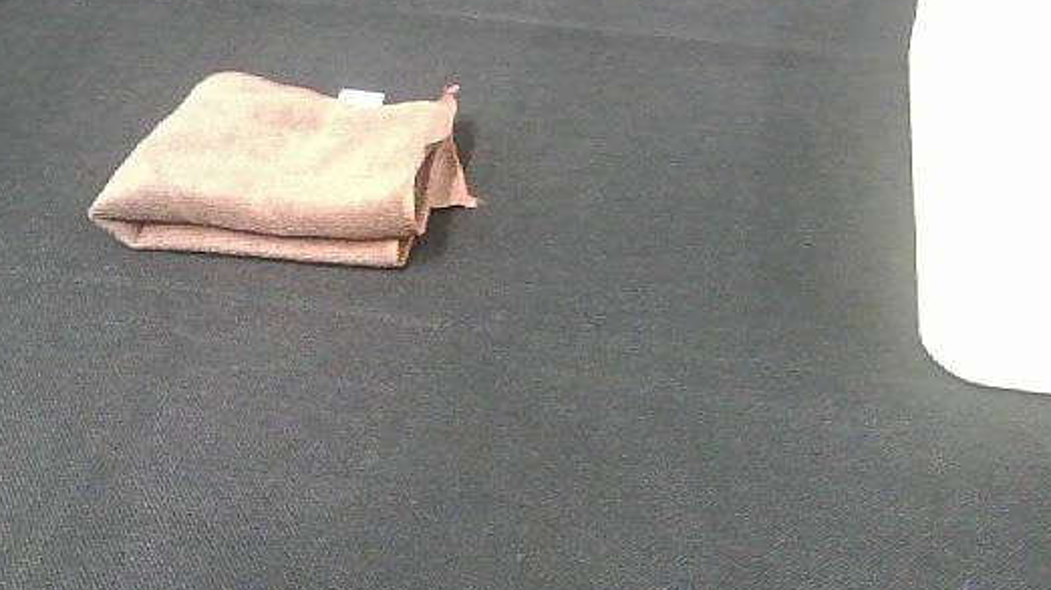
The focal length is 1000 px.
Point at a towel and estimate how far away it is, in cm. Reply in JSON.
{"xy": [264, 170], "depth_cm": 53.9}
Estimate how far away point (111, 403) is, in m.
0.46
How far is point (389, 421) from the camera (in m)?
0.46
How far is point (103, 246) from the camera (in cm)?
53.2
